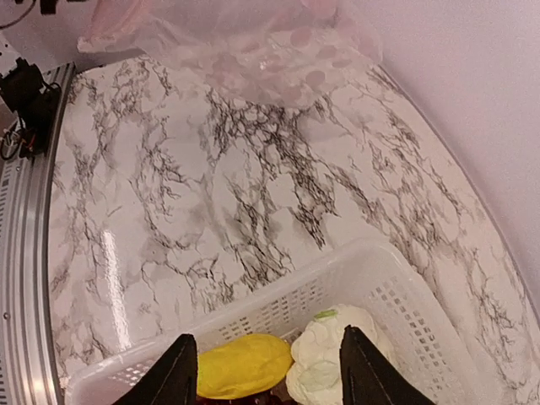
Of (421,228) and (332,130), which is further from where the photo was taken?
(332,130)

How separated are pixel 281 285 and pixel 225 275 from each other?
126 mm

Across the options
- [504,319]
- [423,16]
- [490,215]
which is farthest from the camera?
[423,16]

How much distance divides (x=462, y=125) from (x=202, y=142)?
473 millimetres

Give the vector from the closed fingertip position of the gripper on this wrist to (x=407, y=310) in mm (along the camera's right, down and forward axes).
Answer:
(143, 58, 158)

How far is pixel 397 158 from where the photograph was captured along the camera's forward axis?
0.454 metres

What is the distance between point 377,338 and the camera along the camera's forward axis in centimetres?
25.3

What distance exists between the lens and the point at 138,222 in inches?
14.88

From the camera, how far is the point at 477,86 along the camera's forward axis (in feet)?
1.255

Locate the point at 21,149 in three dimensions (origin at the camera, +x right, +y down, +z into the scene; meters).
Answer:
(-0.470, -0.098, 0.426)

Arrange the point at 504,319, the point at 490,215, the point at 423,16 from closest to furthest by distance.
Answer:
the point at 504,319 < the point at 490,215 < the point at 423,16

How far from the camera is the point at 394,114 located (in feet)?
1.673

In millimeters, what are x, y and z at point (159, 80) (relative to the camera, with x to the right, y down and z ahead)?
(-213, -245, 537)

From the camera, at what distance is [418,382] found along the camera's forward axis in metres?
0.247

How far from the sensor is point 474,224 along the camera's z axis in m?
0.394

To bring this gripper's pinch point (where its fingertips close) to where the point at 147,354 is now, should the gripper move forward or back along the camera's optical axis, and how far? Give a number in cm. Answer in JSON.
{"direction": "forward", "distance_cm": 11.1}

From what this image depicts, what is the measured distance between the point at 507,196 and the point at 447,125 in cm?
18.3

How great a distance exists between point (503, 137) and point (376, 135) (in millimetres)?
231

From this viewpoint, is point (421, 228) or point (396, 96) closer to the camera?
point (421, 228)

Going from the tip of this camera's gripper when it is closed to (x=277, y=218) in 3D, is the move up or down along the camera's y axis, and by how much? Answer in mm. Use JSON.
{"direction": "up", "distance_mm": 28}

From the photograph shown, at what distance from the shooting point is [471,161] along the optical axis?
0.443 m

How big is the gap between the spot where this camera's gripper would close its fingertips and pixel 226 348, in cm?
16.1

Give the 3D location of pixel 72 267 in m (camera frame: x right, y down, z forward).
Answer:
(-0.265, 0.094, 0.338)

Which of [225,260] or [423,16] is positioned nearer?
[225,260]

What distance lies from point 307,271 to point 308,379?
9.8 centimetres

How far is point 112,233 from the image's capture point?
1.206 feet

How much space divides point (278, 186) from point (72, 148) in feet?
1.230
